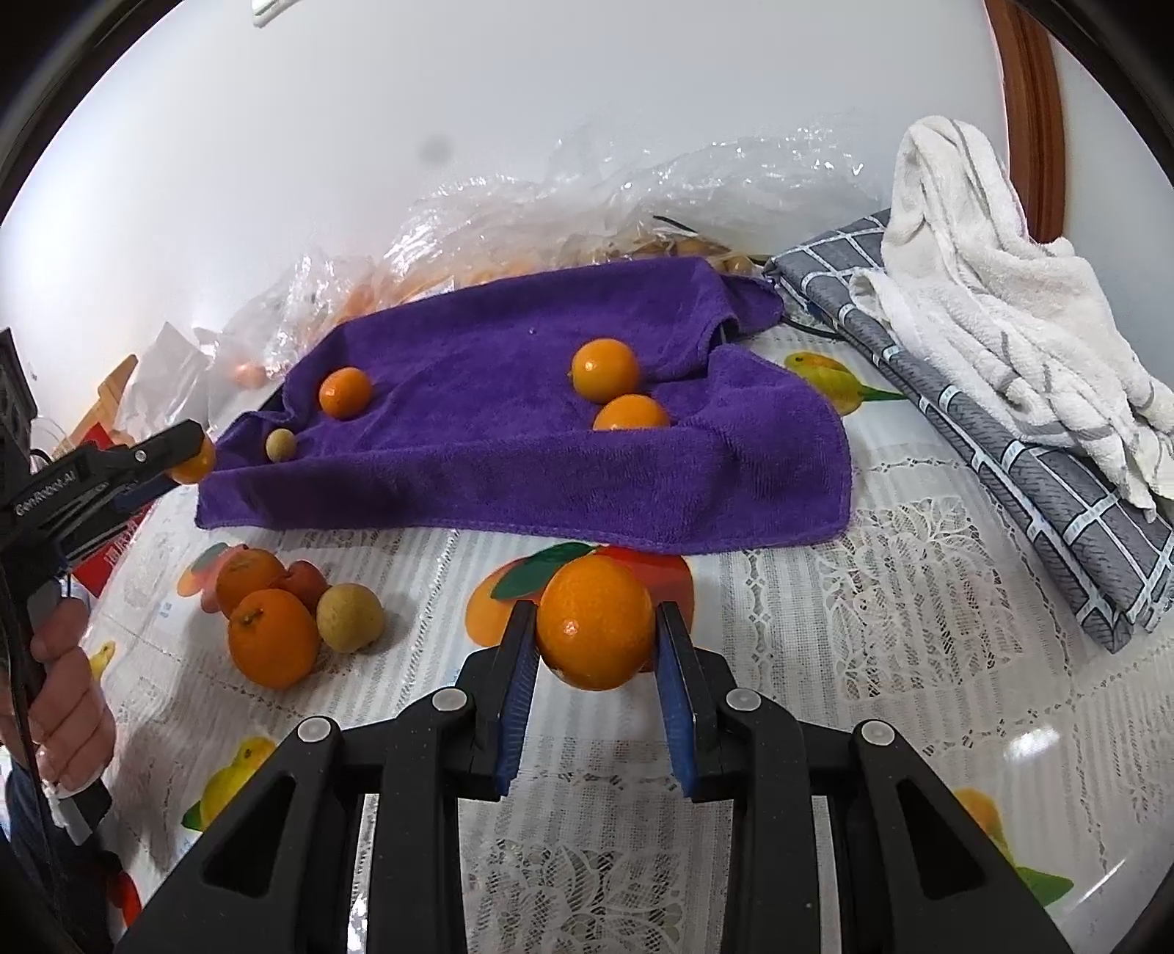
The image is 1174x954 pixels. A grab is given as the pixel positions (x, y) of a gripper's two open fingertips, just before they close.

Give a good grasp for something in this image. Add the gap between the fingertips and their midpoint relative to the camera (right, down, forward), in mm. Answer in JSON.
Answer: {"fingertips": [[340, 577], [381, 693]], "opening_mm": 66, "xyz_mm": [-96, 52, 158]}

